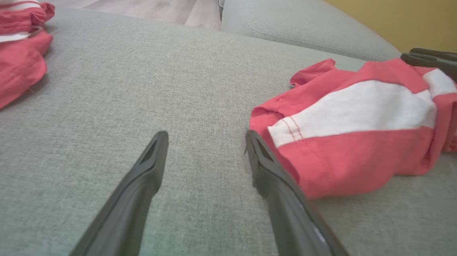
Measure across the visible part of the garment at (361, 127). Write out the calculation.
Physical size ~ 9.1 cm
Edge pixels: (342, 70), (381, 186)
Size in the image = sqrt((381 - 342)**2 + (186 - 70)**2) = 122 px
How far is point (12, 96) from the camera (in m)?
0.14
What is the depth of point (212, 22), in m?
1.54
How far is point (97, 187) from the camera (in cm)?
11.3
